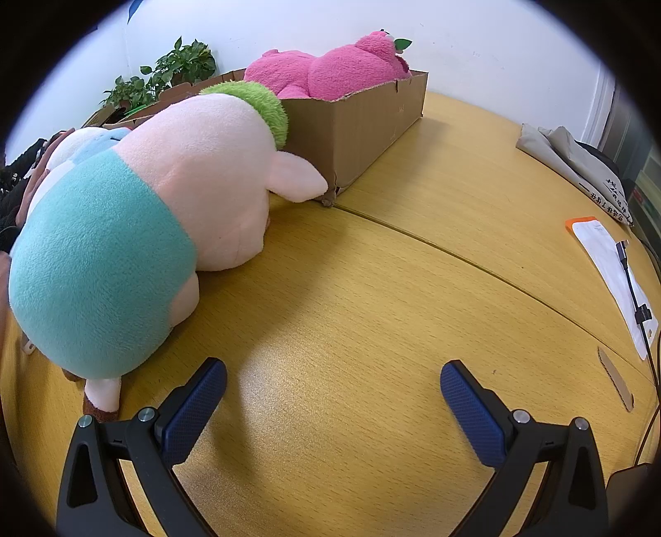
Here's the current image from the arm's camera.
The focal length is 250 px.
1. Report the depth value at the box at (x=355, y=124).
About 16.1 centimeters
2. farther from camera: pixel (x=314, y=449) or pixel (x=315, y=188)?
Pixel (x=315, y=188)
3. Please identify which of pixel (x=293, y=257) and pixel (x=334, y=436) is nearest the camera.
Pixel (x=334, y=436)
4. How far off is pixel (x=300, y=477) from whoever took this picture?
About 8.4 centimeters
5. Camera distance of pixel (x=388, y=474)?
About 8.4 centimeters
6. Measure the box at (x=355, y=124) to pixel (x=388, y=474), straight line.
About 21.3 centimeters
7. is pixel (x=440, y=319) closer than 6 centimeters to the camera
Nope
